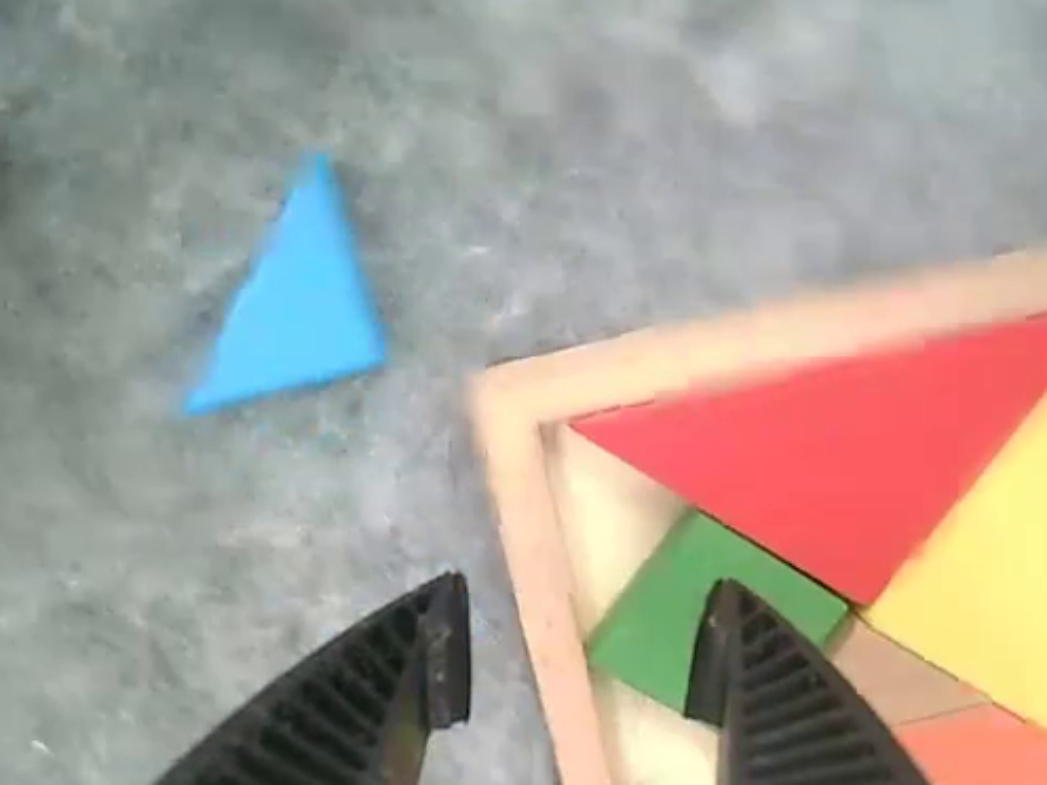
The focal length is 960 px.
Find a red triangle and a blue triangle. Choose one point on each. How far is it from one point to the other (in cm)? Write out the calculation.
Red triangle: at (836, 458), depth ~ 17.1 cm
Blue triangle: at (300, 326), depth ~ 16.4 cm
Difference in the image plane ~ 9.7 cm
Depth difference = 17.1 - 16.4 = 0.7 cm
Distance = sqrt(difference in the image plane**2 + depth difference**2) = sqrt(9.7**2 + 0.7**2) = 9.7 cm
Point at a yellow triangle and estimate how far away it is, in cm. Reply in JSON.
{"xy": [1010, 596], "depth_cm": 18.6}
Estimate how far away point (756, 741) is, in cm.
9.8
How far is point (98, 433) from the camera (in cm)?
17.4
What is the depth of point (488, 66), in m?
0.160
